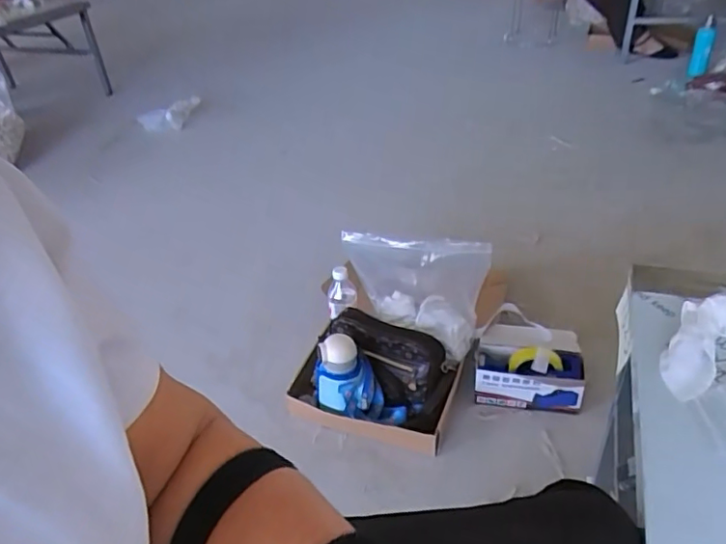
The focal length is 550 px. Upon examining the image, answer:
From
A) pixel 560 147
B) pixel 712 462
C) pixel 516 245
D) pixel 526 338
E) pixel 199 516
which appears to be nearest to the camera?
pixel 199 516

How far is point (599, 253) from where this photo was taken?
1.483 metres

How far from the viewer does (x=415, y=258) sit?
108.1cm

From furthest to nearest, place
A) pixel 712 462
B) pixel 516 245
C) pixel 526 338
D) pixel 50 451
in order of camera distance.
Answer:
pixel 516 245 > pixel 526 338 > pixel 712 462 > pixel 50 451

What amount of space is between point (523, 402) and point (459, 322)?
0.212 meters

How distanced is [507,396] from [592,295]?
511mm

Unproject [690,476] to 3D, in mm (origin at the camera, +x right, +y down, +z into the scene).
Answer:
(311, 194, 520)

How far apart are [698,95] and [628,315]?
6.872 ft

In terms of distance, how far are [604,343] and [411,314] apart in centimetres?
45.0

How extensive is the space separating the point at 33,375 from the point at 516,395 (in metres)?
1.037

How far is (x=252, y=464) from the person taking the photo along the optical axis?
11.50 inches

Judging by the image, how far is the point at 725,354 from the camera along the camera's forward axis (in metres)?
0.610

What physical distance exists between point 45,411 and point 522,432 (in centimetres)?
103.9

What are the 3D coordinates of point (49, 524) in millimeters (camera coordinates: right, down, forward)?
(-98, 79, 172)

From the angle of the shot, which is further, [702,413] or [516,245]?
[516,245]

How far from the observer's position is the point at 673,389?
1.861 feet

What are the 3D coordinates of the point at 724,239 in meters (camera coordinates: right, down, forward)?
(1.090, -0.098, 1.656)

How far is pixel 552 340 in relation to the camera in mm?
1132

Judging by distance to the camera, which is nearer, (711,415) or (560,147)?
(711,415)

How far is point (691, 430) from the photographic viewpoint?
543 mm

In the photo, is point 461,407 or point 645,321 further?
point 461,407

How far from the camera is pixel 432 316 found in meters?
1.126

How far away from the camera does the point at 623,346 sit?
700mm
